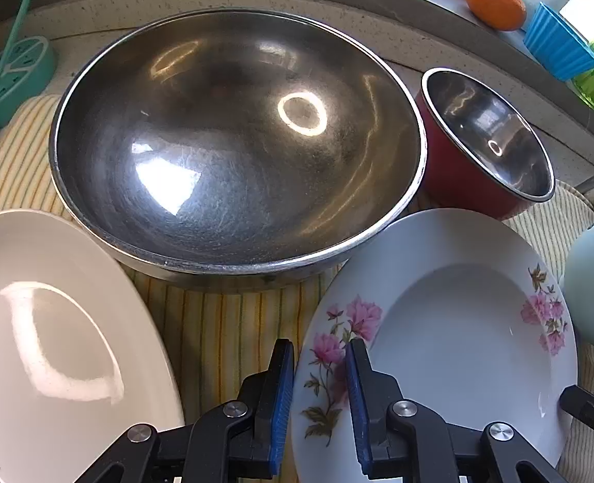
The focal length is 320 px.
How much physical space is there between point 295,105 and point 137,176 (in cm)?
8.3

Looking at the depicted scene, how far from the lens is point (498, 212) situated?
6.35 inches

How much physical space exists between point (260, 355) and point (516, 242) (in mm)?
161

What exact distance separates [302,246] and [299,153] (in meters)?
0.051

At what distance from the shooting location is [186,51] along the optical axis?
0.131 metres

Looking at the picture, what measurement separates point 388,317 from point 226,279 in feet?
0.278

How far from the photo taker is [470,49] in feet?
0.909

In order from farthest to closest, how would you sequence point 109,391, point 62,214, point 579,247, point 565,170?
point 565,170 → point 579,247 → point 62,214 → point 109,391

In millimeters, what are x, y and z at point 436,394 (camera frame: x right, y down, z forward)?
(72, 79, 140)

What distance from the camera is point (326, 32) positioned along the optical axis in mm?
138

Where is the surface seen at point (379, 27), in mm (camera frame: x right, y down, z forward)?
(80, -223, 266)

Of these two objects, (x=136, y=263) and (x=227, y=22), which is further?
(x=227, y=22)

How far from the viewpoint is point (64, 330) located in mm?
122

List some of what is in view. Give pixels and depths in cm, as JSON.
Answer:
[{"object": "large round stainless-steel bowl", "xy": [237, 139], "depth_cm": 14.8}]

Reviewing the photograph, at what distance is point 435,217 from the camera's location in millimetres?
152

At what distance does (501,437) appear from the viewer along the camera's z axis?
54mm

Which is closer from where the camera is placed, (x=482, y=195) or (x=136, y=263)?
(x=136, y=263)

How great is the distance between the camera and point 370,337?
12.7 centimetres
